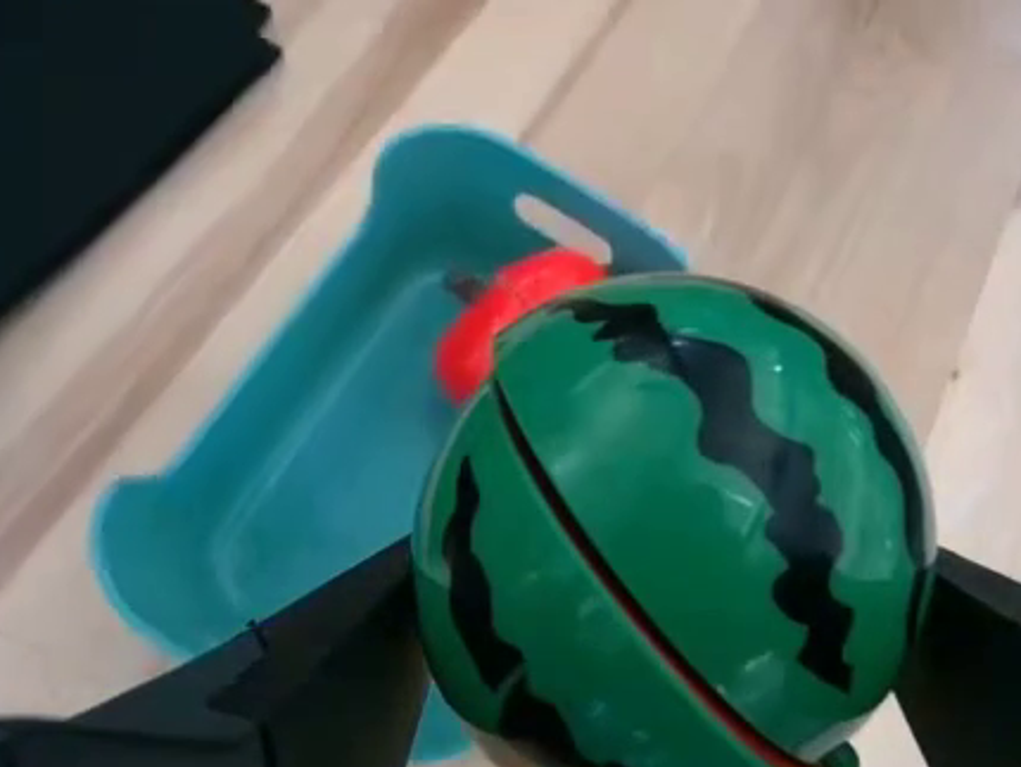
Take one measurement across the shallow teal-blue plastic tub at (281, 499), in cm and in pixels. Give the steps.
Real span ≈ 15.4 cm
Opposite edges: (117, 607), (564, 178)
Span in the image = √((564 - 117)² + (607 - 178)²) = 620 px
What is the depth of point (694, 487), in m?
0.068
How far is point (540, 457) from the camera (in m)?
0.072
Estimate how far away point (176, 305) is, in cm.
24.0
